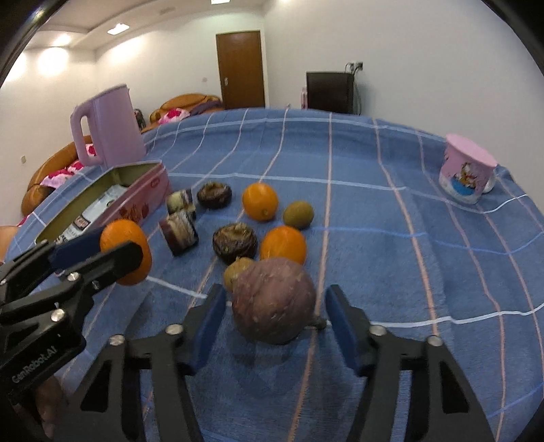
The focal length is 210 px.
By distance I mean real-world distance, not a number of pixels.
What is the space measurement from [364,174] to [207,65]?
433.5cm

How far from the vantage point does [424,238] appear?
0.164 metres

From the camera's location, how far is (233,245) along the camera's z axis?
15.8 centimetres

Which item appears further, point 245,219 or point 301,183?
point 301,183

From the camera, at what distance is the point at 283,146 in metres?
0.352

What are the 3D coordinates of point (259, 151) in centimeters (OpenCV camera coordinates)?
(-2.7, -14.7, 35.1)

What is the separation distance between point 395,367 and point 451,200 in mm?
303

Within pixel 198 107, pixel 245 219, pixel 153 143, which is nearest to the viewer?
pixel 245 219

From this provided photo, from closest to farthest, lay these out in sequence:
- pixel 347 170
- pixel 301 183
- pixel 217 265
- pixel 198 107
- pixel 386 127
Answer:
pixel 217 265
pixel 301 183
pixel 347 170
pixel 386 127
pixel 198 107

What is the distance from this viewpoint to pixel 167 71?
2693 mm

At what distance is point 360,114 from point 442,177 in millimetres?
1451

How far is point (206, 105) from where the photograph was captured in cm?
287.1

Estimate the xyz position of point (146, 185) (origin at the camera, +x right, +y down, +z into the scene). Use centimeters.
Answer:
(-15.5, -5.8, 21.4)

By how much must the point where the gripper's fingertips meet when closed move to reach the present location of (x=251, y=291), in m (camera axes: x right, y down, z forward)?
(-0.012, -0.009, -0.031)

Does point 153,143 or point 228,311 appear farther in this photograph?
point 153,143

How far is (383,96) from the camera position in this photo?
104.5 centimetres

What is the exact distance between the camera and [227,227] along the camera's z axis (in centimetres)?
16.9

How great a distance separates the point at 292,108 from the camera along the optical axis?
374mm

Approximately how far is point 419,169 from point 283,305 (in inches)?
13.92

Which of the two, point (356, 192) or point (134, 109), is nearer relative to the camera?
point (356, 192)

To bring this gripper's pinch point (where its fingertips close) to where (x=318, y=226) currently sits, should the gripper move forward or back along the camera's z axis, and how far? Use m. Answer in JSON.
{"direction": "forward", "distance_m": 0.066}

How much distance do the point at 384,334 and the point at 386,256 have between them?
110 millimetres

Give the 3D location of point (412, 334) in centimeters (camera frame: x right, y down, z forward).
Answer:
(9.3, 6.7, 10.6)

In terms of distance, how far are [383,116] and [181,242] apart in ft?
4.958

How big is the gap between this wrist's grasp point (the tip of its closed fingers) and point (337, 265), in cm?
5.7

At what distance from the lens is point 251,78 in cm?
331.3

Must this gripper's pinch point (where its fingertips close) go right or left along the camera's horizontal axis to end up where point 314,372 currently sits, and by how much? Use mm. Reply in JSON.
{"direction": "right", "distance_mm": 22}
